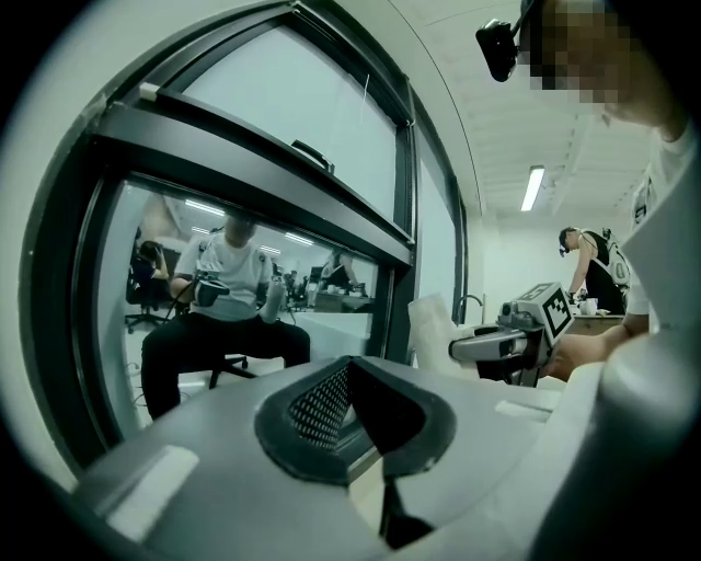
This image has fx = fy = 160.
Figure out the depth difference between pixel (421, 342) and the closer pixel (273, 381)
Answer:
I'd say 14.5 centimetres.
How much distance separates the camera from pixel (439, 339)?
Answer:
Roughly 20.4 centimetres from the viewpoint.
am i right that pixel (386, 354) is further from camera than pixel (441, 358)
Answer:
yes
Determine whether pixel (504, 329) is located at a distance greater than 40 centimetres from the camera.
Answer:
no
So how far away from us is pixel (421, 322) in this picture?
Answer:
22.1 centimetres.
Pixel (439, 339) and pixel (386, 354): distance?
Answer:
55.6 centimetres
